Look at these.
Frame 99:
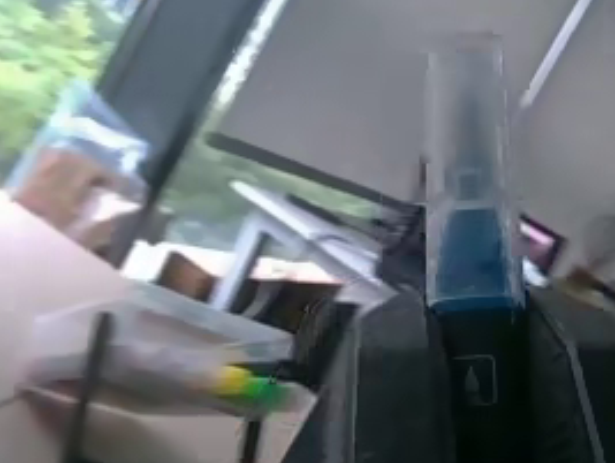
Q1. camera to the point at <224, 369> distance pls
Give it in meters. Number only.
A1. 0.370

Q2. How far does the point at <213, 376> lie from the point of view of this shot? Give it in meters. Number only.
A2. 0.368

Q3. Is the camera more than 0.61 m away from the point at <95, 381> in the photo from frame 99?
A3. Nope

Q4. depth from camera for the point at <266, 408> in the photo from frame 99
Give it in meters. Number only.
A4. 0.382

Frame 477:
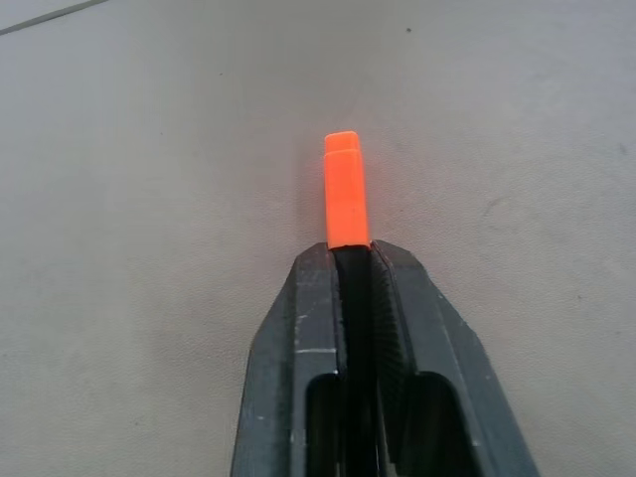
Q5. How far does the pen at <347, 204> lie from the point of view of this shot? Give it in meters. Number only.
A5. 0.096

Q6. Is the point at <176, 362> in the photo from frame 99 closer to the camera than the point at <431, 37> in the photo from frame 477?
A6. Nope

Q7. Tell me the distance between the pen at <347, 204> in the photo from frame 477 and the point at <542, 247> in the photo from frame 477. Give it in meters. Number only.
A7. 0.050

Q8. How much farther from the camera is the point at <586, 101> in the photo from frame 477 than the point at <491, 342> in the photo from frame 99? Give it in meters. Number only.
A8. 0.023

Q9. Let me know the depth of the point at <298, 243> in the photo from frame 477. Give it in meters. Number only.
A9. 0.106

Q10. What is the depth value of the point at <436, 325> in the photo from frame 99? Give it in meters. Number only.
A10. 0.087

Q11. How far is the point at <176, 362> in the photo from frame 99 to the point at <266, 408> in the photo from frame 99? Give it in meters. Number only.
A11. 0.044

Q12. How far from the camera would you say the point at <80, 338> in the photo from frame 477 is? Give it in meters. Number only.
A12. 0.106

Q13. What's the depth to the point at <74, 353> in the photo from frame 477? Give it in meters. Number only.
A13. 0.104

